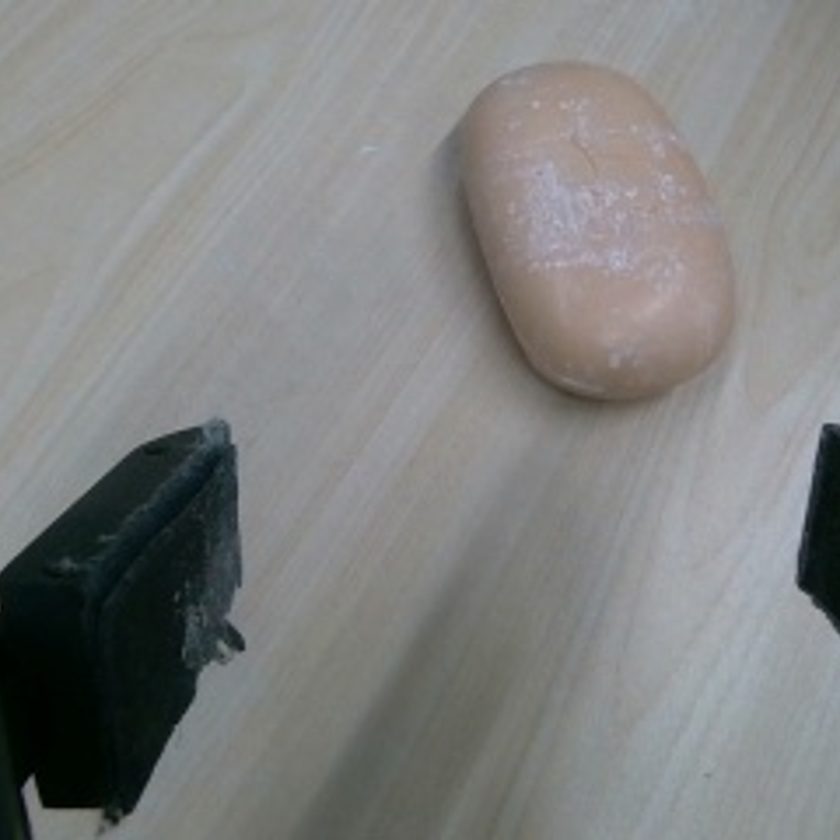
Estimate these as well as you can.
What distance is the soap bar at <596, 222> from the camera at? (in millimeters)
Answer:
172 mm
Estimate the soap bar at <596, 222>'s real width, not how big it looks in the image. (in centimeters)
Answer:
5.6 cm
